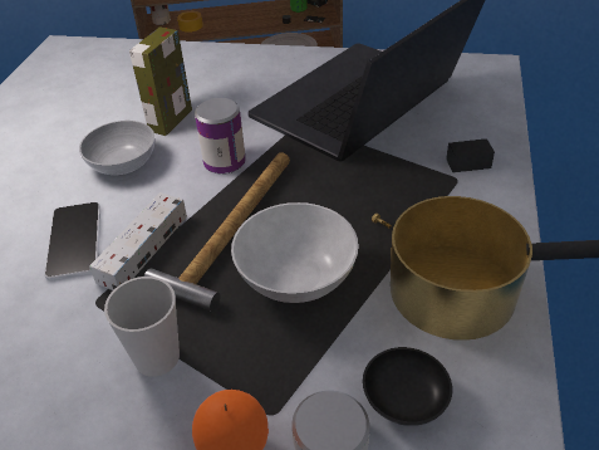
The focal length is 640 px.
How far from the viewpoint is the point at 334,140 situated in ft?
3.69

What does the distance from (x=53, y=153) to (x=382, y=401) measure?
751mm

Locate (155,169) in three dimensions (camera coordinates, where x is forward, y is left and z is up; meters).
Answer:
(1.109, 0.251, 0.097)

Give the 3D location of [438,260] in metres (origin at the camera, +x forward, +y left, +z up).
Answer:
(0.921, -0.196, -0.050)

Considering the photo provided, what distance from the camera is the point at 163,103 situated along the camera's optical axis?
1.14 metres

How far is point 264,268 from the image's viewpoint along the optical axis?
918 millimetres

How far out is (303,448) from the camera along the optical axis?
69.4cm

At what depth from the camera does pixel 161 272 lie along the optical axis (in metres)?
0.90

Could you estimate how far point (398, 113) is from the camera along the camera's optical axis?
3.824 ft

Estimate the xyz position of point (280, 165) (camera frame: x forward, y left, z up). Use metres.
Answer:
(1.065, 0.031, 0.099)

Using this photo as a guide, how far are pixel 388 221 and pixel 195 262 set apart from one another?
0.982 feet

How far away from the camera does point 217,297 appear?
872 millimetres

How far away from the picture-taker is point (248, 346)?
0.83 m

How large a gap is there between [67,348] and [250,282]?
0.26 metres

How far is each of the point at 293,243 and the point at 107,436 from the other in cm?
36.5

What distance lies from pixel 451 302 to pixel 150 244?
434 mm

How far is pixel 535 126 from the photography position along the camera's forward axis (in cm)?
248.1
